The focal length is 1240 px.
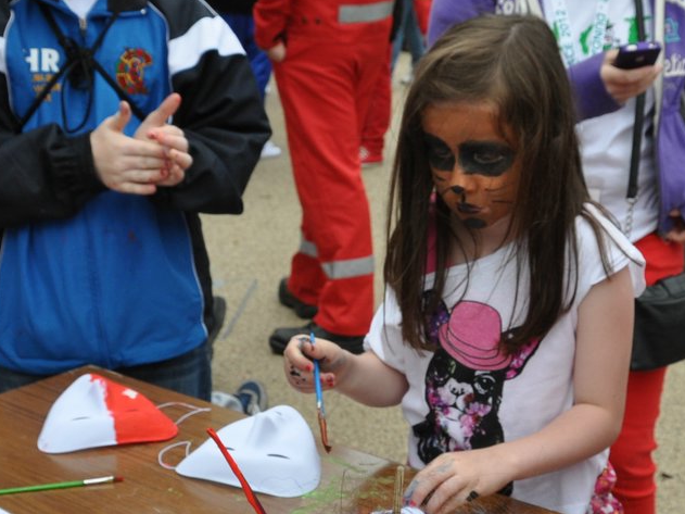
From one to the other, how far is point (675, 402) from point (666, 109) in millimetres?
1865

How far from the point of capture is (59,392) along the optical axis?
249cm

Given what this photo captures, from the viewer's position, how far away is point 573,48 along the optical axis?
3.07 m

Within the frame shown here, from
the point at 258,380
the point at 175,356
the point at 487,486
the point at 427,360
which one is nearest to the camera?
the point at 487,486

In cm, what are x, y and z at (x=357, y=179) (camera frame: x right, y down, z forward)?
(6, -31, 500)

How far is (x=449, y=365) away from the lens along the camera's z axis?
2.24 metres

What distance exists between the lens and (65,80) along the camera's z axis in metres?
2.67

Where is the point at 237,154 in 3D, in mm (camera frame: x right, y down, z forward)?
(-223, -218, 2709)

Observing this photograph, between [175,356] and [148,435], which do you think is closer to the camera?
[148,435]

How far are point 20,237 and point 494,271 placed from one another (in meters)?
1.04

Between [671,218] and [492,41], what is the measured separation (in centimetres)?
114

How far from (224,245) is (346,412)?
208 centimetres

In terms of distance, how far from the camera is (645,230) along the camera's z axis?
10.1 feet

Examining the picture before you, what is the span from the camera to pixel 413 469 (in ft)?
7.07

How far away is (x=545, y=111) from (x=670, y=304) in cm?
79

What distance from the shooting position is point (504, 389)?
7.18 feet

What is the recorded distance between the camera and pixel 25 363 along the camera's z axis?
2.69m

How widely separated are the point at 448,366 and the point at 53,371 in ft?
3.02

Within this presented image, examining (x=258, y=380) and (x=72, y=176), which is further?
(x=258, y=380)

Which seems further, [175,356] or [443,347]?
[175,356]

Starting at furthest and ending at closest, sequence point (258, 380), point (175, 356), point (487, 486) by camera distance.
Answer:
1. point (258, 380)
2. point (175, 356)
3. point (487, 486)

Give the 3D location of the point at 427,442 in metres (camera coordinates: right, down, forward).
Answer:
(0.16, 0.34, 2.27)

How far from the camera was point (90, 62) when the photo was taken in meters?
2.65
